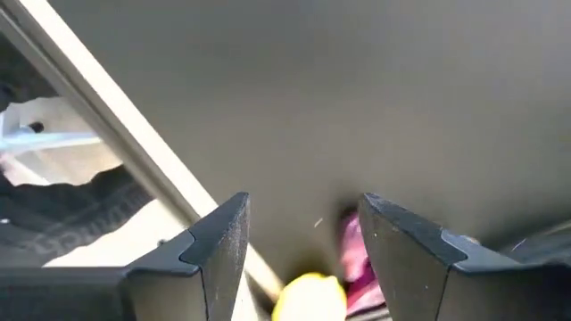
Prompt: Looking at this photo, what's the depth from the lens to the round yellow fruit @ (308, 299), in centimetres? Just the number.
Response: 22.5

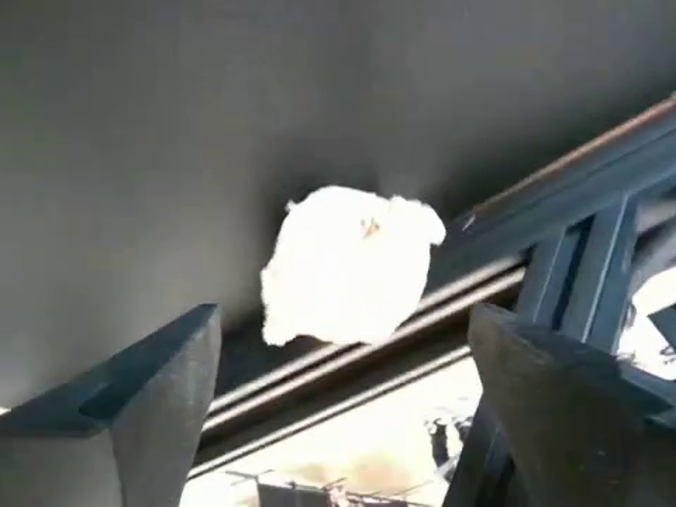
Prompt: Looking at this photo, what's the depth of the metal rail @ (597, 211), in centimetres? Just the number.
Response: 14.6

